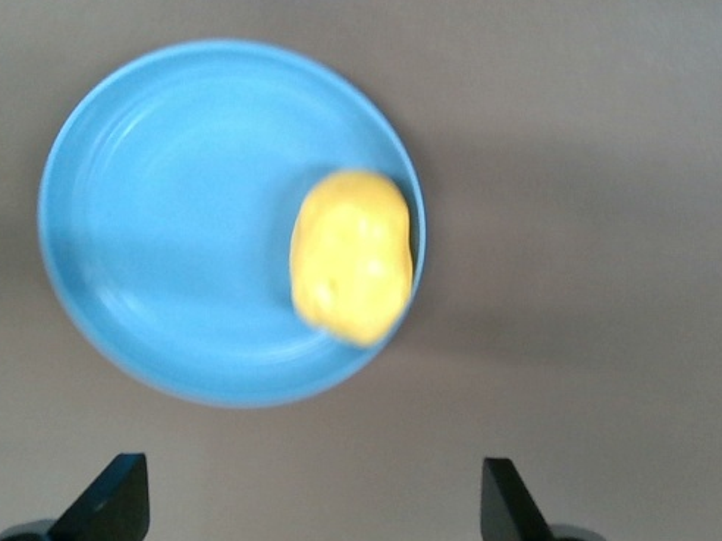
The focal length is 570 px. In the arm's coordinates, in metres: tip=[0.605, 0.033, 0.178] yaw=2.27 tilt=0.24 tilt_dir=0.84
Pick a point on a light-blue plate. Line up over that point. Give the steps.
Light-blue plate: pixel (185, 164)
Spot straight below the gripper: (323, 295)
Gap right in the image: about -0.072 m
Gap up in the image: about 0.058 m
Image right, in the arm's axes = (cos(yaw), sin(yaw)) = (cos(2.27), sin(2.27)) = (-0.644, 0.765)
Image up, in the arm's axes = (-sin(yaw), cos(yaw)) = (-0.765, -0.644)
Move = gap right * image right + gap up * image up = -0.072 * (-0.644, 0.765) + 0.058 * (-0.765, -0.644) = (0.002, -0.092) m
Goal = tip + move = (0.605, 0.033) + (0.002, -0.092) = (0.607, -0.059) m
Distance to move = sqrt(0.002^2 + (-0.092)^2) = 0.092 m
Lined up to begin with (within 0.02 m)? 0.092 >= 0.02, so no
